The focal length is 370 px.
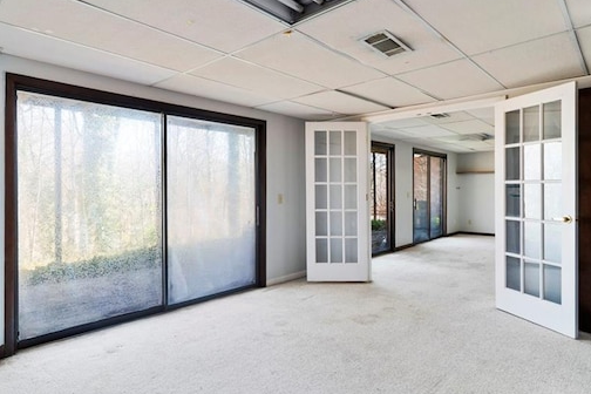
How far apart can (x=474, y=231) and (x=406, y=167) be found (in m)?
3.50

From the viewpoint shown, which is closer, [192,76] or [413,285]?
[192,76]

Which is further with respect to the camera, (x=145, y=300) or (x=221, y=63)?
(x=145, y=300)

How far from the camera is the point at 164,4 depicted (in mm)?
1968

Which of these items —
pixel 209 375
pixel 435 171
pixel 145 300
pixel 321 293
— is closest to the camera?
pixel 209 375

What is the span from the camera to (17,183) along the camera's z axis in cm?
288

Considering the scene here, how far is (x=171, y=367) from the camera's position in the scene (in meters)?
2.65

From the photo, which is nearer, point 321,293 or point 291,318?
point 291,318

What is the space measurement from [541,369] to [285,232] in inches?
125

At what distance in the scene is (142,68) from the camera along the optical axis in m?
3.05

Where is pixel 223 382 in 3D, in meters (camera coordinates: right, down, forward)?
(-0.47, 1.20, 2.45)

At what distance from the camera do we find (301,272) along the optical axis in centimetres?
531

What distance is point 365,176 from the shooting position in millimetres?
5001

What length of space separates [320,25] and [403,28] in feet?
1.69

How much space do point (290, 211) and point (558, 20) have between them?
3.63 metres

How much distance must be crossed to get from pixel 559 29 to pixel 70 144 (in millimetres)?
3718

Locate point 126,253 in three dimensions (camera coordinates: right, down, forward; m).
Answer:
(-1.60, 0.53, 3.56)

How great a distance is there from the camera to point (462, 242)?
8.49 metres

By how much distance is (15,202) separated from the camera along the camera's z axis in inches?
113

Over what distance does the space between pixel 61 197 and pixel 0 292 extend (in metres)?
0.81

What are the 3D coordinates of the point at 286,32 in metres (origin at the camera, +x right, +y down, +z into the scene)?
(-0.05, -1.03, 2.30)

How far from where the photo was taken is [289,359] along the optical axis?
109 inches

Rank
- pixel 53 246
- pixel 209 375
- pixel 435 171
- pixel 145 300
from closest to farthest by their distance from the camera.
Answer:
pixel 209 375 < pixel 53 246 < pixel 145 300 < pixel 435 171
